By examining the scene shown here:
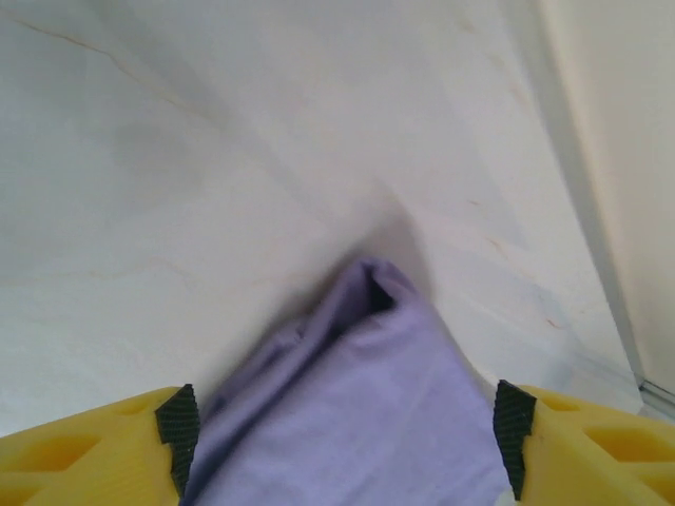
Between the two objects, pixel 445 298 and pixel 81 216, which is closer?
pixel 81 216

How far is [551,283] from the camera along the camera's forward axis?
0.33 meters

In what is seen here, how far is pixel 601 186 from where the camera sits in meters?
0.31

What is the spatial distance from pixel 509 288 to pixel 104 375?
9.95 inches

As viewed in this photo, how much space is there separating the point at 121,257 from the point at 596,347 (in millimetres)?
480

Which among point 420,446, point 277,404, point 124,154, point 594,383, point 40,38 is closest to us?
point 40,38

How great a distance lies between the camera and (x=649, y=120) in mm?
239

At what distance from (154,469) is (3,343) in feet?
0.29

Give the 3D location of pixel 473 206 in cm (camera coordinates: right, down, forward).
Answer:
(7.7, -2.6, 23.5)

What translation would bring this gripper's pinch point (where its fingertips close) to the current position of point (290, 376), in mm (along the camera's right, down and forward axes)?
(-22, 18, 83)

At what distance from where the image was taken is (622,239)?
36.0 centimetres

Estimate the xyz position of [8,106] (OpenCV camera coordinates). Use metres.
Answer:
(-0.087, -0.039, 0.109)

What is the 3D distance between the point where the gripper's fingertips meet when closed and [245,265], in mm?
88

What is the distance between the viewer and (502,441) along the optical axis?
3.54 inches

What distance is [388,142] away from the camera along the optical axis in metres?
0.18

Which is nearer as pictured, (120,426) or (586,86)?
(120,426)

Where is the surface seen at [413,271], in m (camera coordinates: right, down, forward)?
(0.041, 0.010, 0.227)

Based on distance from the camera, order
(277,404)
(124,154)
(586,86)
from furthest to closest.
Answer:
(586,86), (277,404), (124,154)

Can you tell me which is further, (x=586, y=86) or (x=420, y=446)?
(x=420, y=446)

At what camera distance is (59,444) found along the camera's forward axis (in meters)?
0.07

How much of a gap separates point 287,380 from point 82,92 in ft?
0.42

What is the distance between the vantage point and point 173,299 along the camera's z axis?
154mm

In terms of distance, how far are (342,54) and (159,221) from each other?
0.300 feet

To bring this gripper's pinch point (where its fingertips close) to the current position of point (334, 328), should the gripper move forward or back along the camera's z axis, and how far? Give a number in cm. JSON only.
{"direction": "forward", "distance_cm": 9.1}

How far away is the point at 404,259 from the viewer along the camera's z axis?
219 millimetres

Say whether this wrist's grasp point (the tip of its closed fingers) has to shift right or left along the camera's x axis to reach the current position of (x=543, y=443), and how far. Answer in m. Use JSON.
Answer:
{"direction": "right", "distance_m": 0.035}

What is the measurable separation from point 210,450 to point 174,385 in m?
0.03
